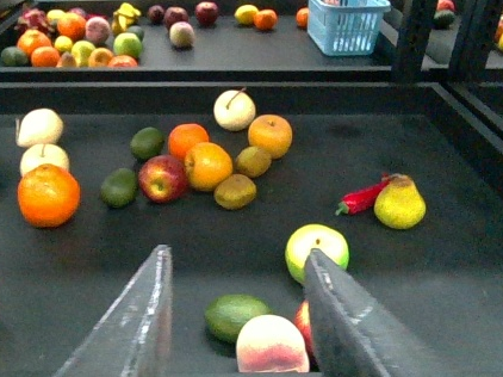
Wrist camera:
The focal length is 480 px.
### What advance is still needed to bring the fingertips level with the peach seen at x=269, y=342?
approx. 10.2 inches

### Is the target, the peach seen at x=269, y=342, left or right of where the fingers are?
right

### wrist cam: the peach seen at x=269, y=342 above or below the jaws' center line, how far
13.7 inches down

